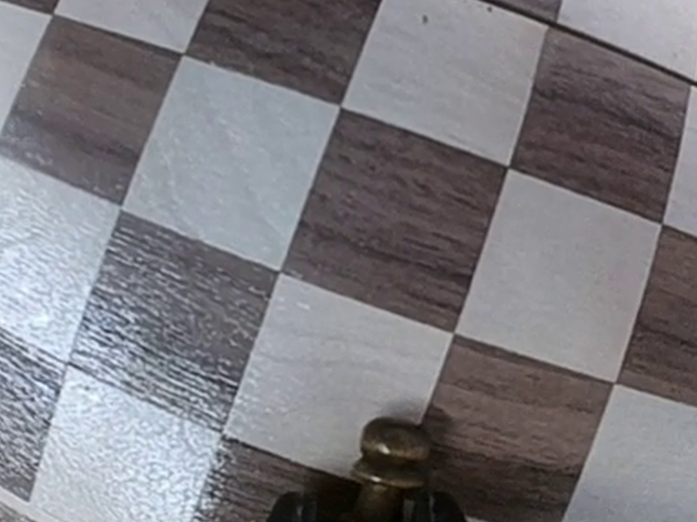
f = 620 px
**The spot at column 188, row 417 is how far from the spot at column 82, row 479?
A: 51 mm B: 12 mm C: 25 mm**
C

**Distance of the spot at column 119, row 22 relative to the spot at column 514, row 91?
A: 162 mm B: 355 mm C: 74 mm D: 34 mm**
C

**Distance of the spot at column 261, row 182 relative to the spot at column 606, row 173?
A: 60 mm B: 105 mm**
A

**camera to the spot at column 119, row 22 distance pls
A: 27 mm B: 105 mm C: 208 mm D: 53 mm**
B

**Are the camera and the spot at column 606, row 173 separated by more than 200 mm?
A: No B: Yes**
A

